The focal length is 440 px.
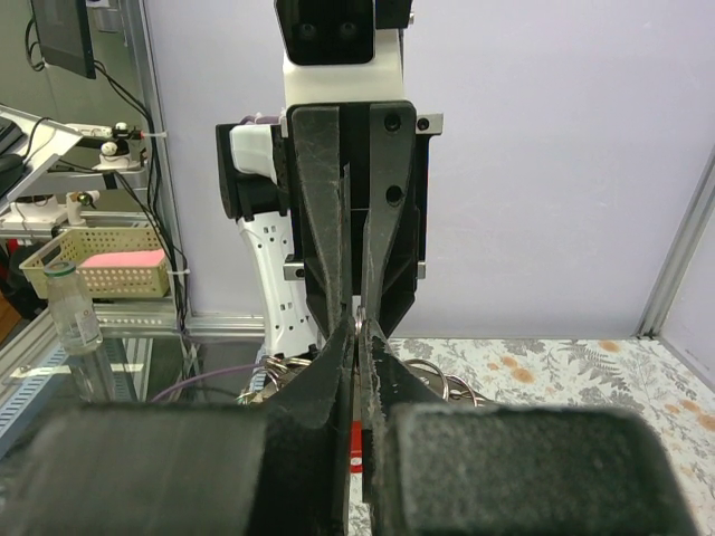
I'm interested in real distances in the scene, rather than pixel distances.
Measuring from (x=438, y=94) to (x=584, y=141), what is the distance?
0.285m

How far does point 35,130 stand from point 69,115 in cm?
197.1

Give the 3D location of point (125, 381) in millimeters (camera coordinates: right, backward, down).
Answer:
(-409, -752, 188)

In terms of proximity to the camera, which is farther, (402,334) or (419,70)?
(402,334)

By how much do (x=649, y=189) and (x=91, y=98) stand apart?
2402 millimetres

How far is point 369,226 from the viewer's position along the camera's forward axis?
0.630 ft

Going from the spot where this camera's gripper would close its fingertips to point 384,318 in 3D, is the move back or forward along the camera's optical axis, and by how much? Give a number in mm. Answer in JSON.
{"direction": "forward", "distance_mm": 70}

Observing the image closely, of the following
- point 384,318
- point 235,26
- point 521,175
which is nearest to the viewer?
point 384,318

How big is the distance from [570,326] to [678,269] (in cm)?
24.1

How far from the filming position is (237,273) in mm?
876

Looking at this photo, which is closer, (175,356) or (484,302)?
(175,356)

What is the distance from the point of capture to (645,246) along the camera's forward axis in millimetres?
891

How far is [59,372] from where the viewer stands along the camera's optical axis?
2.442 feet

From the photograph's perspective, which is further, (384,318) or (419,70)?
(419,70)

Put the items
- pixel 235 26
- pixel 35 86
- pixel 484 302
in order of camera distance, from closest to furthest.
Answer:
1. pixel 235 26
2. pixel 484 302
3. pixel 35 86

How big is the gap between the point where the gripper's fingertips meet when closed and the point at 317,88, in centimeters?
11.9

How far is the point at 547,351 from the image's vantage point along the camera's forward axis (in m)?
0.866

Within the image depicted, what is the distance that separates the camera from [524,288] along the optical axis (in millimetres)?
925

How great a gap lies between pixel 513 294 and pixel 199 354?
65.3 centimetres

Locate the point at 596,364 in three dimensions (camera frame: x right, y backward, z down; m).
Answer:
(0.453, -0.838, 0.177)

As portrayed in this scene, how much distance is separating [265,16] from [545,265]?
0.691 meters

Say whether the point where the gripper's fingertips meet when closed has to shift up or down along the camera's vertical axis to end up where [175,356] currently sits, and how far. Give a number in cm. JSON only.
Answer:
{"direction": "down", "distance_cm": 13.9}

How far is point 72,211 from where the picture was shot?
1265mm

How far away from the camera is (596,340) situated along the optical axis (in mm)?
912

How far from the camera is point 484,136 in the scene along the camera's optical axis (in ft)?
2.532

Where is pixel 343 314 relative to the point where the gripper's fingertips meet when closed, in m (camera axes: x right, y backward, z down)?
(-0.007, -0.030, -0.002)

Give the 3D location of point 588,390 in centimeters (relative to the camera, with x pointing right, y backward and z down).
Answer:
(40.4, -77.3, 20.9)
